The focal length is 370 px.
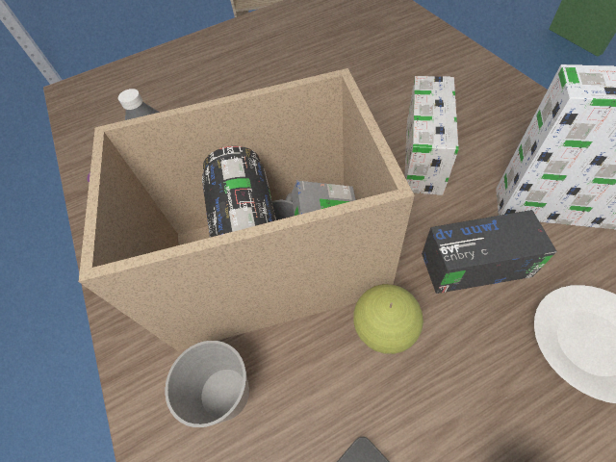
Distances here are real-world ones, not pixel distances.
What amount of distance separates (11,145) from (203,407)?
219.0cm

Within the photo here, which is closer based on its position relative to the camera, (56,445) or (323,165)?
(323,165)

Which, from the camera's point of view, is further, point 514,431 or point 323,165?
point 323,165

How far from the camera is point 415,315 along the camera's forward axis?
430mm

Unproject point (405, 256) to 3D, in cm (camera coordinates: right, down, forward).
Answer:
(14.3, 3.7, 54.7)

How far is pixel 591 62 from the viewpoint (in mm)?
1907

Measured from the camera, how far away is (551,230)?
548 mm

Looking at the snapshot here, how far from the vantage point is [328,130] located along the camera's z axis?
50.0 centimetres

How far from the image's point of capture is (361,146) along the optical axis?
431 mm

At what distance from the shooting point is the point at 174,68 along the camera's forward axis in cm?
85.9

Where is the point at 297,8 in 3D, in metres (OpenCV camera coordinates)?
(-0.026, -0.569, 0.954)

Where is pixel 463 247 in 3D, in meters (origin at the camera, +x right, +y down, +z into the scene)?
(0.193, 0.021, 0.465)

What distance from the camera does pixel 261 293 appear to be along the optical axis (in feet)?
1.38

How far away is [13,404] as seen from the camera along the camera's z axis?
1246mm

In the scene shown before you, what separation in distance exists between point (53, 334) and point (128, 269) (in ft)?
4.43

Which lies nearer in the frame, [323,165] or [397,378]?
[397,378]

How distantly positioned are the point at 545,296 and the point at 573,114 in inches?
8.87

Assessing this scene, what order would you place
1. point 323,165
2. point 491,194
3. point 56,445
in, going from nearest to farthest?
point 323,165, point 491,194, point 56,445

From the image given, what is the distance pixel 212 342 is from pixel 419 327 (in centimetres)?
23.9

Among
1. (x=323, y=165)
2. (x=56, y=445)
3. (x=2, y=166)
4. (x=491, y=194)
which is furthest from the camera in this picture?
(x=2, y=166)

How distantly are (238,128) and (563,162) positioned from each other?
0.40m

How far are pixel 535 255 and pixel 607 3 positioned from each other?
207.7 cm

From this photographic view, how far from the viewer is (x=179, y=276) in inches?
13.77
